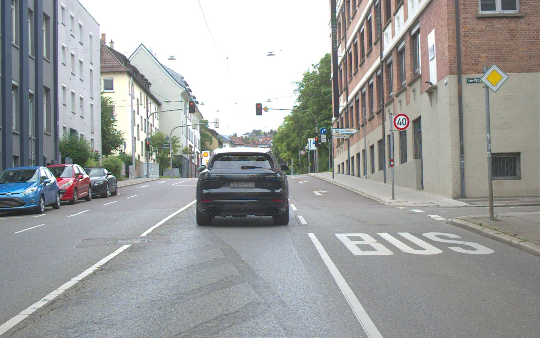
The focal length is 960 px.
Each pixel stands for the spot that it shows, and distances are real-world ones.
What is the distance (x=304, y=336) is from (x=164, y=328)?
1297 mm

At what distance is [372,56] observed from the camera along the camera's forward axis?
186ft

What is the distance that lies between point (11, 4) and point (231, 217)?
23.9 m

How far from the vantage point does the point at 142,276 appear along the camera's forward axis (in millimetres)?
12065

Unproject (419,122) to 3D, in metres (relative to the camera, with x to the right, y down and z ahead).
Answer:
(6.25, -1.75, 39.87)

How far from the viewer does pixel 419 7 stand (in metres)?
39.2

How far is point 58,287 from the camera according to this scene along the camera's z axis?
11.2m

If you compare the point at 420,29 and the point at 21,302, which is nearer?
the point at 21,302

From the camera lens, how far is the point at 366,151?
62868 millimetres

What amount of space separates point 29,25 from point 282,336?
37.8m

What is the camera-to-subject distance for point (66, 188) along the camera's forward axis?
32192mm

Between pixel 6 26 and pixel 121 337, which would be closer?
pixel 121 337

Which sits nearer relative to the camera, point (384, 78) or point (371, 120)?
point (384, 78)

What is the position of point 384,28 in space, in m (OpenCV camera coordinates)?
(6.24, -7.27, 51.57)

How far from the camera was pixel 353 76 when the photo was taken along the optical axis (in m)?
71.1

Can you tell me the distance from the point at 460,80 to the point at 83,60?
4330cm

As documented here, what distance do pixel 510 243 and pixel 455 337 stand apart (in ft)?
26.4

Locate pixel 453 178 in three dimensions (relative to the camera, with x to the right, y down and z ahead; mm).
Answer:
(6268, 444, 32667)

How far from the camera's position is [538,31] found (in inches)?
1243

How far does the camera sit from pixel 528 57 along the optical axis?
31537 millimetres

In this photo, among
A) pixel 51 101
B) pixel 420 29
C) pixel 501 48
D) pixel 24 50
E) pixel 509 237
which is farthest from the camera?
pixel 51 101

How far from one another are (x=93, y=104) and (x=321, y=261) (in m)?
61.7

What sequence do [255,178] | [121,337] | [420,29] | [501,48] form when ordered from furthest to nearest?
[420,29]
[501,48]
[255,178]
[121,337]
